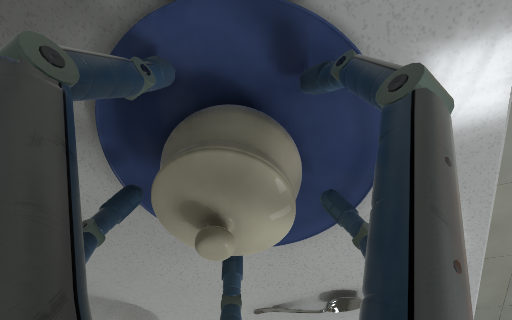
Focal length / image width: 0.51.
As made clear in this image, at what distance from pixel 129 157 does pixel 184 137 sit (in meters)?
0.09

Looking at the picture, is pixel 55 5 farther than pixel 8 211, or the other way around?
pixel 55 5

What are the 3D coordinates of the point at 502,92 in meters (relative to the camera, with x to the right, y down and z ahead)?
(0.157, -0.043, 0.171)

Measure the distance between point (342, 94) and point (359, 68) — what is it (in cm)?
7.6

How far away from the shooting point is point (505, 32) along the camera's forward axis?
0.15 meters

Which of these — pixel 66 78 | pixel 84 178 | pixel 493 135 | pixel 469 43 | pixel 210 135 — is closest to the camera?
pixel 66 78

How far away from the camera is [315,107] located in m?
0.18

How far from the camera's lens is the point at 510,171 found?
4.131 ft

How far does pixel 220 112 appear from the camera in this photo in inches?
5.68

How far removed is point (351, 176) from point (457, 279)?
165 millimetres

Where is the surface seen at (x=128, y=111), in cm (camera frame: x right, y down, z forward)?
(-8.7, -3.3, 18.4)

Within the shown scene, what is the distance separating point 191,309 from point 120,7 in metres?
0.35

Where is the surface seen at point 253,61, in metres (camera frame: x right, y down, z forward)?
(-0.002, -0.060, 0.163)

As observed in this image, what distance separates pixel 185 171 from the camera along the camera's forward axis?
0.13 meters

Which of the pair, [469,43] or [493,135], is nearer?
[469,43]

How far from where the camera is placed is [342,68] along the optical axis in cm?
10.9

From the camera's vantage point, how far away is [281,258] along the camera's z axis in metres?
0.28

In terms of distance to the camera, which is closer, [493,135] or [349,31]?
[349,31]

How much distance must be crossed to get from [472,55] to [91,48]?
236 mm

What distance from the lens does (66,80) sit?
62 millimetres

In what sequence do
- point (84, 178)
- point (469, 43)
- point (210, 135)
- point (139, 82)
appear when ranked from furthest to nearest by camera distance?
point (84, 178)
point (469, 43)
point (210, 135)
point (139, 82)

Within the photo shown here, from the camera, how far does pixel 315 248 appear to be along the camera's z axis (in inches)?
10.67

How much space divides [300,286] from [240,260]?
0.506 feet
